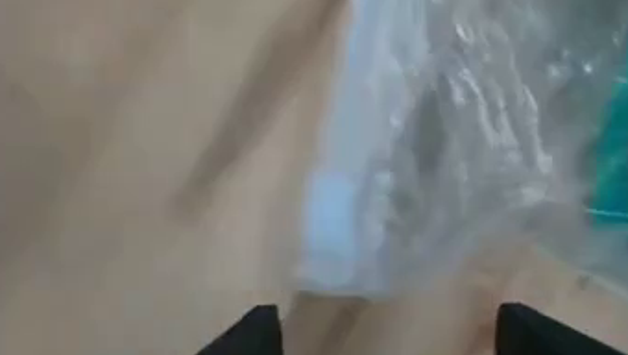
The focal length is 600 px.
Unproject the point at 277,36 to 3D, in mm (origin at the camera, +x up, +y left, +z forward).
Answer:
(33, 8, 144)

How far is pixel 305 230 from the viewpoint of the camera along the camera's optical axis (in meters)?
0.142

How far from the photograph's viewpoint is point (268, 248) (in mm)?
139

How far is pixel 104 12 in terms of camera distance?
13.4cm

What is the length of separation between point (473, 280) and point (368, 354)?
0.034 m

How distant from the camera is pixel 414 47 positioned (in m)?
0.154

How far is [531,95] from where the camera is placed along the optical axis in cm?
16.2

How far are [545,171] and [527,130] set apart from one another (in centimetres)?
1.2

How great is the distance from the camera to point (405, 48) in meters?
0.153

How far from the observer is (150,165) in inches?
5.26

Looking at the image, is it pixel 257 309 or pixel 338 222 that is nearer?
pixel 257 309

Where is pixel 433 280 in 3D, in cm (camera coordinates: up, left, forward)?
(-2.6, -3.0, 14.9)

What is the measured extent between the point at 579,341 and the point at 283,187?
0.250 feet

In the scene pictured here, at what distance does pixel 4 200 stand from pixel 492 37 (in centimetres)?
12.3

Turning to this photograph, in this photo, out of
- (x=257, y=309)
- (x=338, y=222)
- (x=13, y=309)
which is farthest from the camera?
(x=338, y=222)

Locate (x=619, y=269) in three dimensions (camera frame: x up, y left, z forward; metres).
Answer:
(-0.026, -0.086, 0.165)

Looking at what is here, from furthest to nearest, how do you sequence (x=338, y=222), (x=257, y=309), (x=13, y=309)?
(x=338, y=222)
(x=13, y=309)
(x=257, y=309)

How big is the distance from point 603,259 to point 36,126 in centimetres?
14.7

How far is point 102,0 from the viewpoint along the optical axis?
13.4 cm

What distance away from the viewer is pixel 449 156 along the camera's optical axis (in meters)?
0.154

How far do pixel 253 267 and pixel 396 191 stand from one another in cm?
4.0

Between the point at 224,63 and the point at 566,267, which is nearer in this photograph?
the point at 224,63

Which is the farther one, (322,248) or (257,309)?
(322,248)
